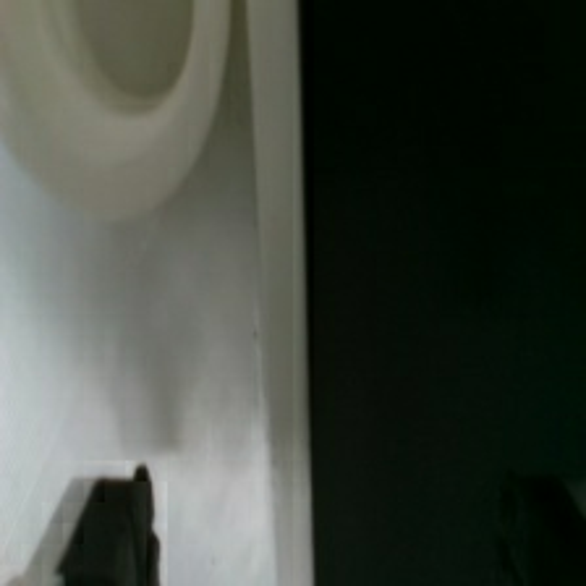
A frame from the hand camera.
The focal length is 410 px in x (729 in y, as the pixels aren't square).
The surface at (9, 351) and the panel at (132, 341) are 26 mm apart.
The surface at (150, 466) lies at roughly 100 mm from the camera.
Between the surface at (119, 372) and the surface at (126, 393), the distance is 3 mm.
The straight-line distance between the surface at (435, 466) and the surface at (11, 262) is 102 mm.
The estimated depth of the panel at (132, 341) from the camera is 93 mm.
The distance between the camera and the surface at (119, 372) comes out to 94 mm.
From where the picture was taken, the surface at (9, 351) is about 90 mm away.
As the crow flies, the surface at (150, 466) to the surface at (393, 108) is 73 mm.
